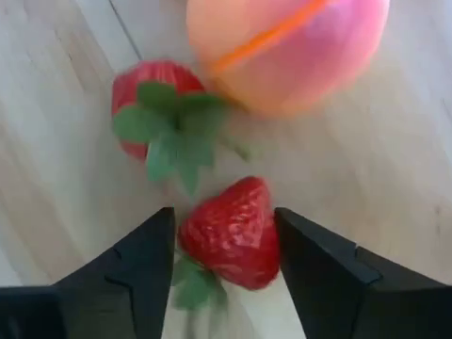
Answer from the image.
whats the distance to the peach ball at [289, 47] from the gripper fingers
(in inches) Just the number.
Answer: 2.4
